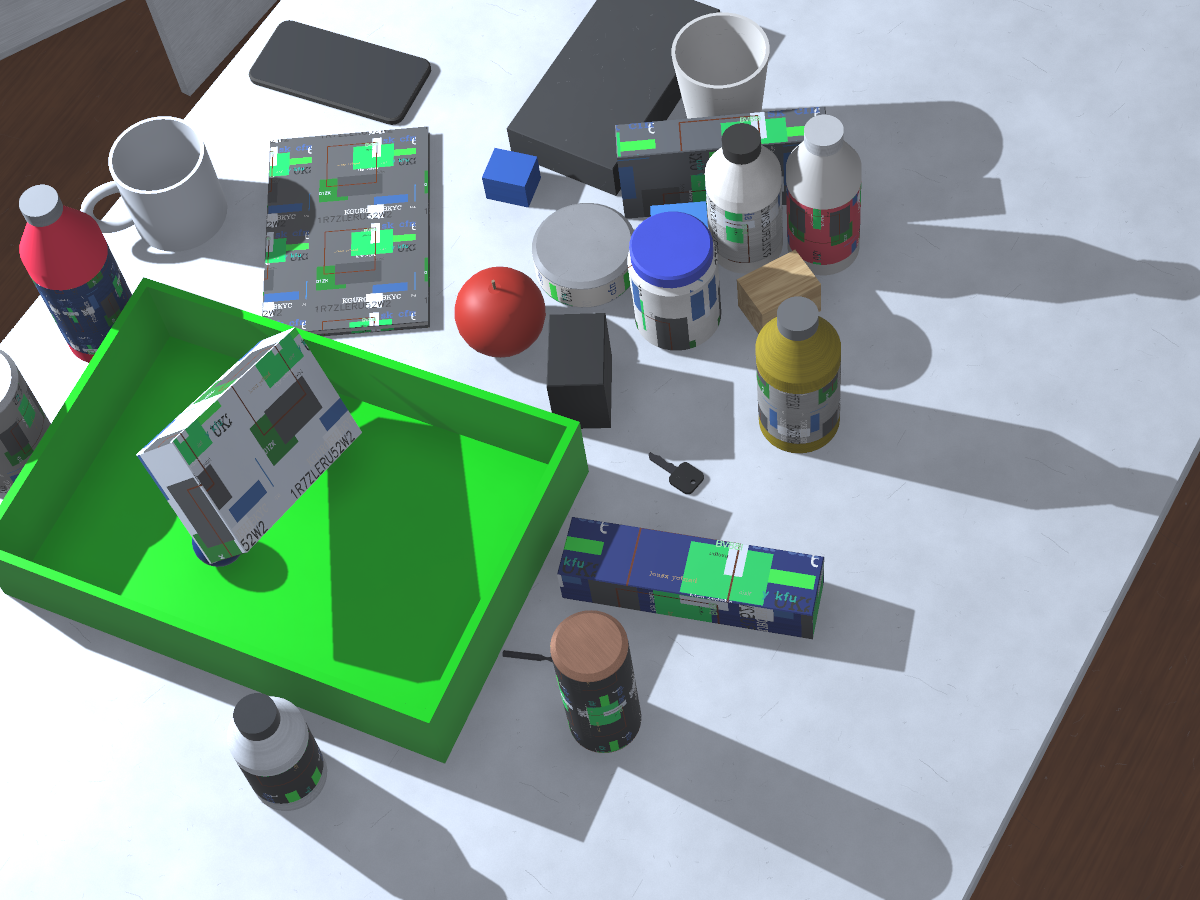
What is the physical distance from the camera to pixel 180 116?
9.228 ft

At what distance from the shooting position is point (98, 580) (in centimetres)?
167.1

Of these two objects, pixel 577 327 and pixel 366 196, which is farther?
pixel 366 196

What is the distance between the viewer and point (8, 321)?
267.3cm

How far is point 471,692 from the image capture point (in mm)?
1579

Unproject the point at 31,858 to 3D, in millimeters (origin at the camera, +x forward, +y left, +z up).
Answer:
(1565, 409, -294)

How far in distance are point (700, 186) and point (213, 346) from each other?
416 mm

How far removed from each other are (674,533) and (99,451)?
47.4 cm

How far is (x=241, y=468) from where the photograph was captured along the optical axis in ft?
5.188

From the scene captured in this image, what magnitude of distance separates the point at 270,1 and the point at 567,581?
151.2 centimetres

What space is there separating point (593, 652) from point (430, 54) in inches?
26.65

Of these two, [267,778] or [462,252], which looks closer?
[267,778]

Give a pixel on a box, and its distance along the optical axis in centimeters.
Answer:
(692, 577), 158.6 centimeters

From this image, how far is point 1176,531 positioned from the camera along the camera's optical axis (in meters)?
2.392

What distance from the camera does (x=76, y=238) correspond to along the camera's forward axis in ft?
5.450

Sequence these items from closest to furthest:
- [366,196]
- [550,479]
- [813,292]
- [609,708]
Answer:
[609,708]
[550,479]
[813,292]
[366,196]

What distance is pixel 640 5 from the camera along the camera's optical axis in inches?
73.59

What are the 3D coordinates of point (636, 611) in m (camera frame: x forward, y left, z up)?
(1.621, -0.027, -0.121)

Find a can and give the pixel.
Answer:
(596, 680)
